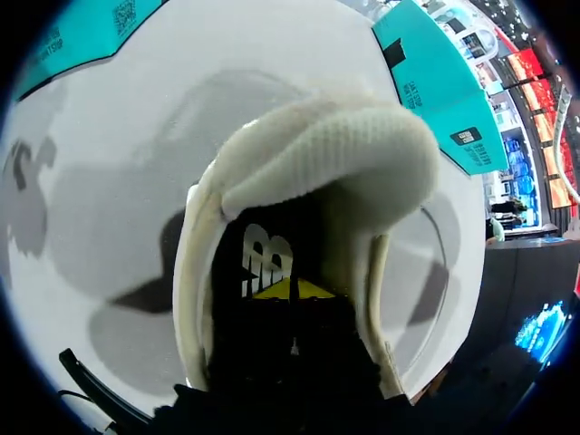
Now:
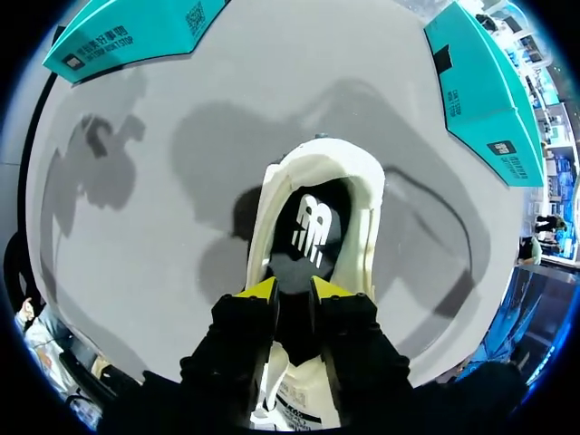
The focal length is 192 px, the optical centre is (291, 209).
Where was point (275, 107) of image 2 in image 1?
[199, 108]
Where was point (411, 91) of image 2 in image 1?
[364, 85]
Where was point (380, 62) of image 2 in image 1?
[327, 56]
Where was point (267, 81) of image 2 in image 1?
[192, 78]
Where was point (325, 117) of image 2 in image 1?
[264, 116]
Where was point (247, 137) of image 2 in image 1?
[163, 150]
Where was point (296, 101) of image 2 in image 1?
[227, 99]
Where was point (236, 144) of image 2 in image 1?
[150, 161]
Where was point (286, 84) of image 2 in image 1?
[215, 80]
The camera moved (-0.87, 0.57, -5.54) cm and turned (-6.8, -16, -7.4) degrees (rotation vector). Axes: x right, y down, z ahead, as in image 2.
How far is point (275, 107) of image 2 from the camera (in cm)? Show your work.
Match in image 1: (199, 108)
Lens distortion: too large to triangulate
Estimated depth ≈ 18.8 cm
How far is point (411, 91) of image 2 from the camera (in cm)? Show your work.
Match in image 1: (364, 85)
Lens distortion: too large to triangulate
Estimated depth ≈ 20.7 cm
